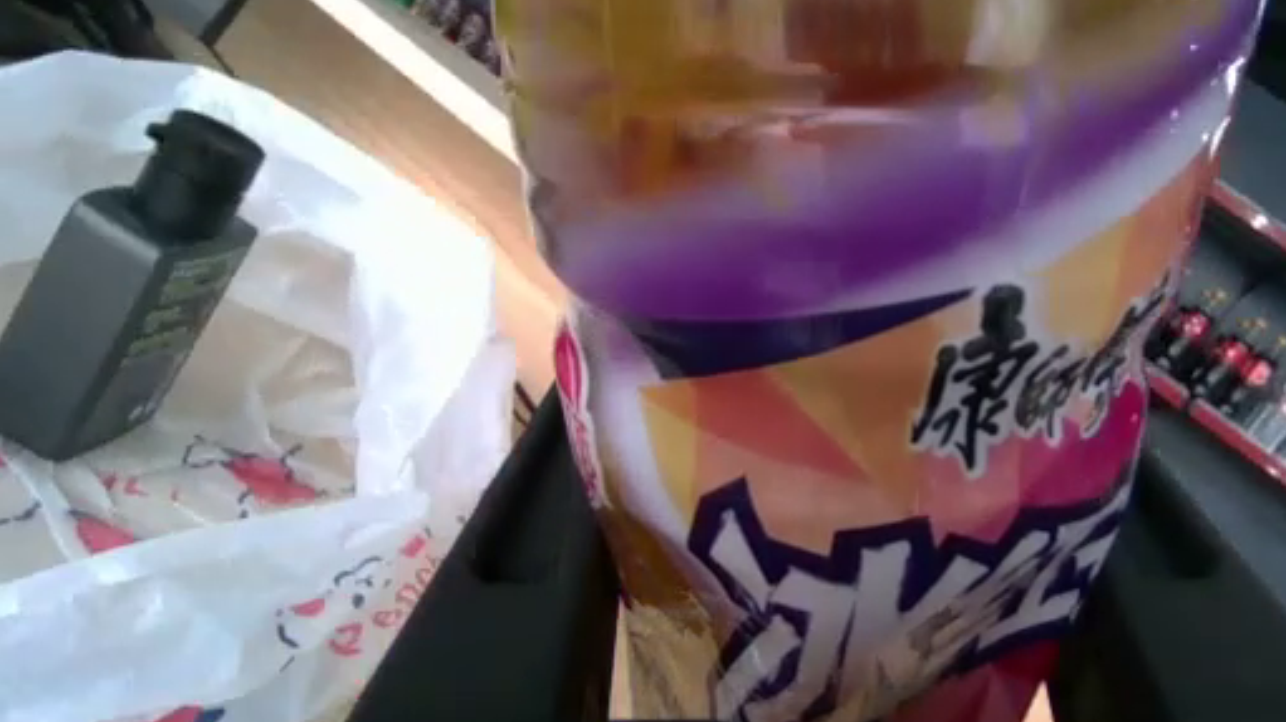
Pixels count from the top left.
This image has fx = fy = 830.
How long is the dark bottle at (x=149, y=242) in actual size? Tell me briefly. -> around 5.6 inches
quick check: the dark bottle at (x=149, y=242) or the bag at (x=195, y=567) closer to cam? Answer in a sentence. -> The nearer one is the bag.
